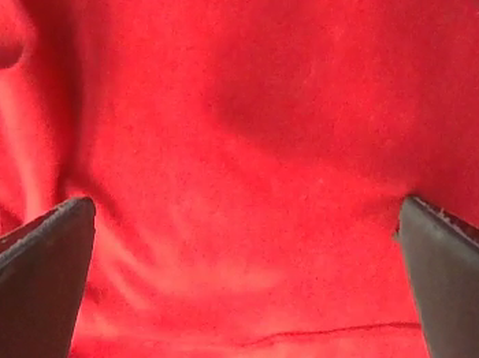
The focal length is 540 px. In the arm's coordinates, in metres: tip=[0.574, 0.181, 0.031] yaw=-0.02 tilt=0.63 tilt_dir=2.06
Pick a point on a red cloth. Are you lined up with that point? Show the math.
Red cloth: at (214, 32)
Going straight down, the gripper lands at: (253, 200)
Offset right in the picture ≈ -0.011 m
Offset up in the picture ≈ 0.048 m
Picture right, in the arm's axes = (cos(yaw), sin(yaw)) = (cos(-0.02), sin(-0.02)) = (1.000, -0.020)
Picture up, in the arm's axes = (-sin(yaw), cos(yaw)) = (0.020, 1.000)
Move = offset right × picture right + offset up × picture up = -0.011 × (1.000, -0.020) + 0.048 × (0.020, 1.000) = (-0.010, 0.048) m
New position = tip + move = (0.574, 0.181) + (-0.010, 0.048) = (0.564, 0.229) m
Distance to move = √((-0.010)² + 0.048²) = 0.049 m
Lined up (within 0.02 m)? 0.049 ≥ 0.02, so no
